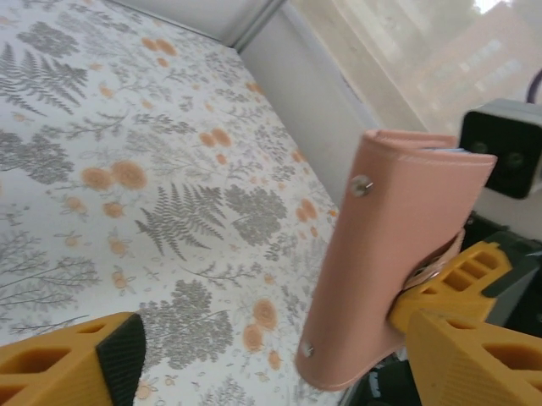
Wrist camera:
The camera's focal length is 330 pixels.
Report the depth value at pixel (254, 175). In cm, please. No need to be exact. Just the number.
58

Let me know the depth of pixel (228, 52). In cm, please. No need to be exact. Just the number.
80

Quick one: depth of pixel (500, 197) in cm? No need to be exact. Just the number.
18

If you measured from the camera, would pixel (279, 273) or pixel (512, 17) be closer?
pixel (279, 273)

